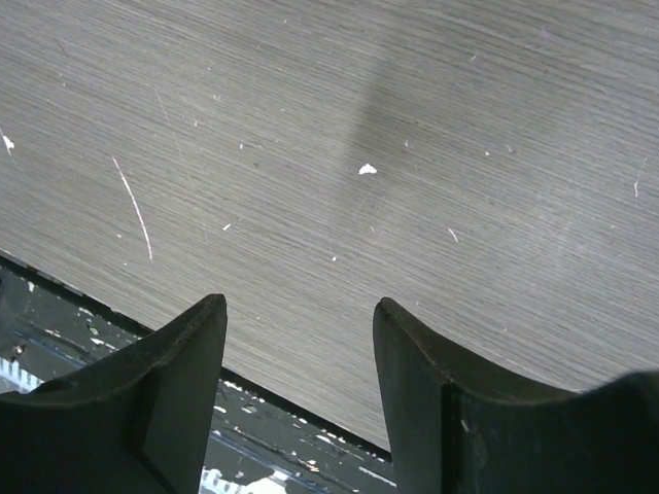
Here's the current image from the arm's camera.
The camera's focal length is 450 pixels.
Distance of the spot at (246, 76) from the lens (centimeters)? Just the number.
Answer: 27.1
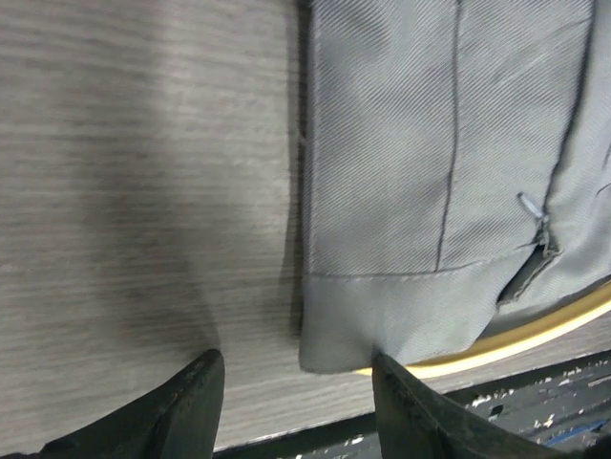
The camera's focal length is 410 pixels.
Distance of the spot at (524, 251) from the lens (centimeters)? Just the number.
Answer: 17.8
